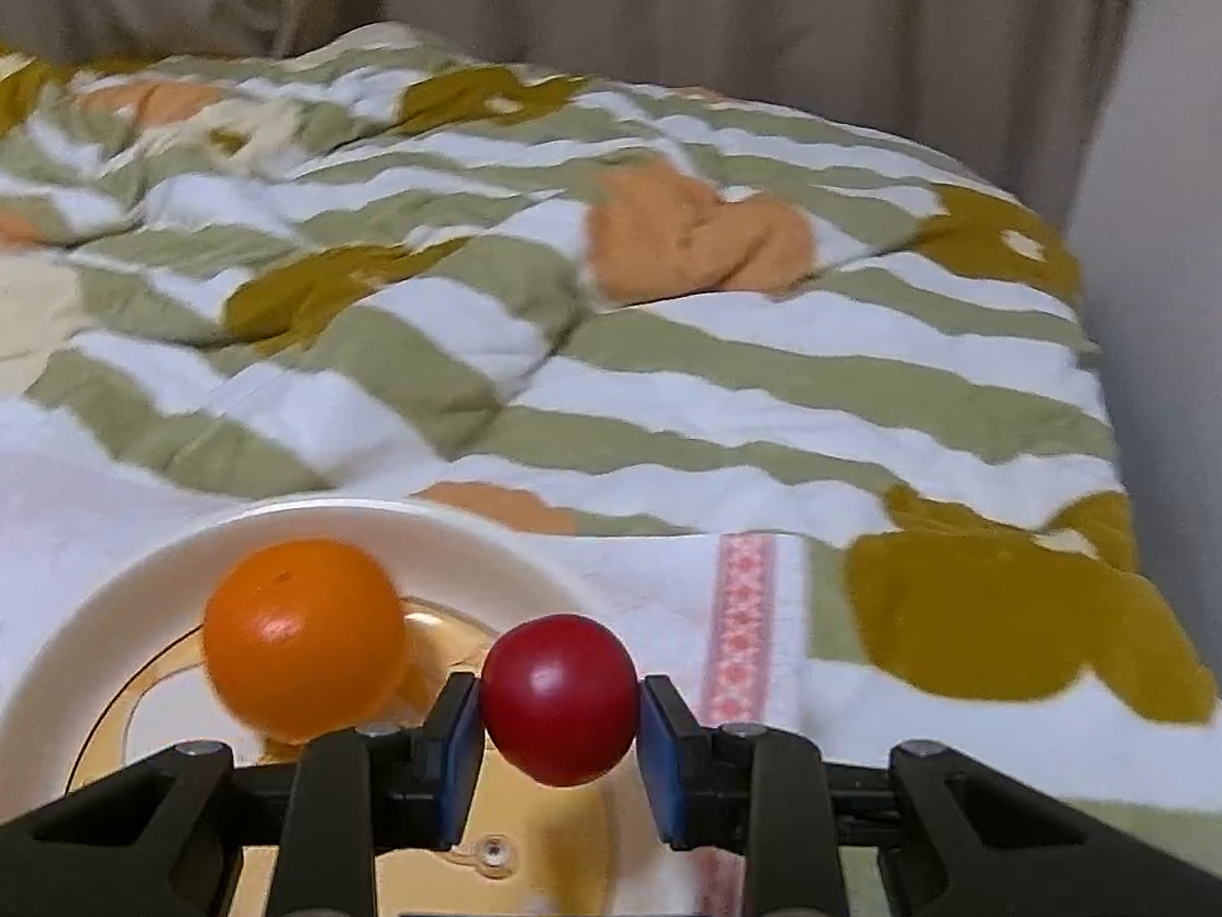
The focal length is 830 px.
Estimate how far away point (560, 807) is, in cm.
20.9
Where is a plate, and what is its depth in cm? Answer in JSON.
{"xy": [112, 688], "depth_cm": 22.5}
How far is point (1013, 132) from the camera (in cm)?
102.4
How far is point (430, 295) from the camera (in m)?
0.61
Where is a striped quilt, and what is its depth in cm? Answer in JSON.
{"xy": [380, 262], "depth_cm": 69.8}
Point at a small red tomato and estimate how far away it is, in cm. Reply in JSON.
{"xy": [557, 684], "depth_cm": 13.3}
